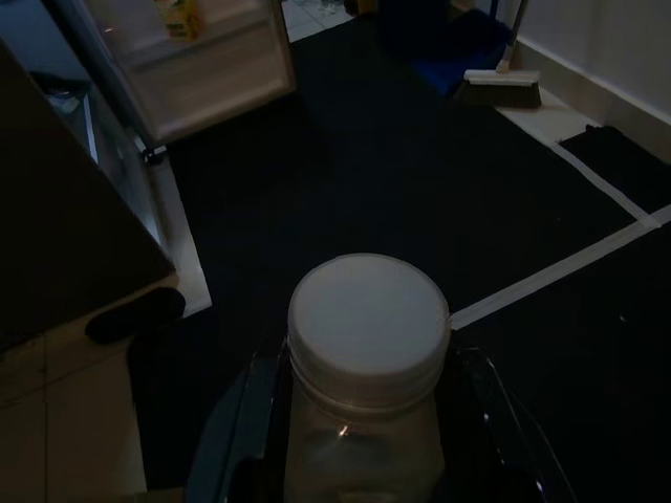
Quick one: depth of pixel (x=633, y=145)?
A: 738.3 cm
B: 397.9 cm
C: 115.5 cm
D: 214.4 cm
C
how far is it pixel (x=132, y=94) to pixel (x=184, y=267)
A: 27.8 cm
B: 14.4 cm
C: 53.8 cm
C
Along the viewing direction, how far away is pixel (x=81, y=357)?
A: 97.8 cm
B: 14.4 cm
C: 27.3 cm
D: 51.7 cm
A
